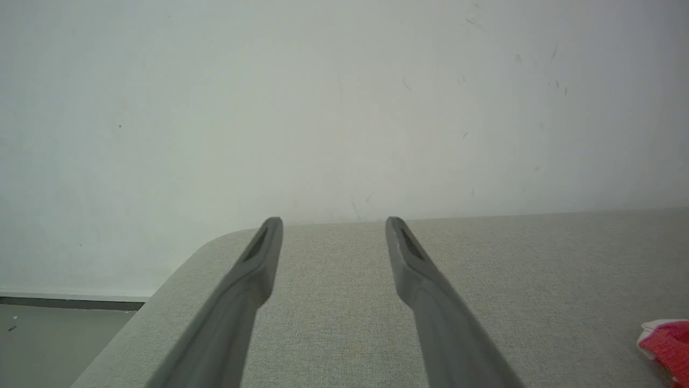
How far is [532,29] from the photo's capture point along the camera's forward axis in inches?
17.07

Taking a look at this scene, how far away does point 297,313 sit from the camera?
0.30m

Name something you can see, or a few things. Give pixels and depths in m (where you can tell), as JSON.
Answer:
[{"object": "scuffed white wall", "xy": [323, 108], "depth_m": 0.519}, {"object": "red garment", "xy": [667, 345]}]

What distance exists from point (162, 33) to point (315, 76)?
0.979 feet

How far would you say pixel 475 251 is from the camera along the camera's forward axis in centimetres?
34.9

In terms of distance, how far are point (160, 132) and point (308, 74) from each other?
34.9cm

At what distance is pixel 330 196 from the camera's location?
609 mm

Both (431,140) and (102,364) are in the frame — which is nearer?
(102,364)

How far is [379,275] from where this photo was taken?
338 millimetres

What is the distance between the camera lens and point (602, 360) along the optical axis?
19.7cm

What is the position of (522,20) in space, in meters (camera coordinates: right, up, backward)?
(0.303, 0.282, -0.429)

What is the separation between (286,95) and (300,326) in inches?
16.02

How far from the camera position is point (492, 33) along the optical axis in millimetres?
441

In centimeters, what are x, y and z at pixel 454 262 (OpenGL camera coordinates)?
(14.2, -9.6, -33.5)

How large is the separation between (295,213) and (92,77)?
0.51 m

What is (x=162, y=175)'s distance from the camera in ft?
1.99

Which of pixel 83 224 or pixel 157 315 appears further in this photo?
pixel 83 224

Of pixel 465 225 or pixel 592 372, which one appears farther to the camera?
pixel 465 225
